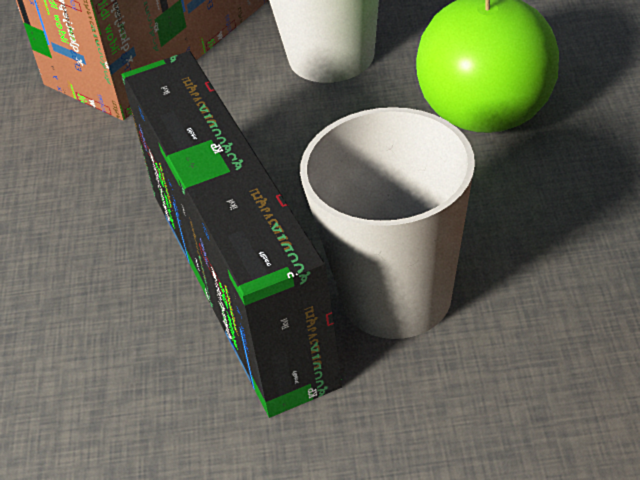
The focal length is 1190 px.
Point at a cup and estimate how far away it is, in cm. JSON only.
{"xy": [384, 184], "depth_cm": 58.5}
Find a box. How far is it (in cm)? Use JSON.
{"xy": [236, 234], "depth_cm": 51.6}
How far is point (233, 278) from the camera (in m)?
0.499
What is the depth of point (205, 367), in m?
0.579
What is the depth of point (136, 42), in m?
0.698
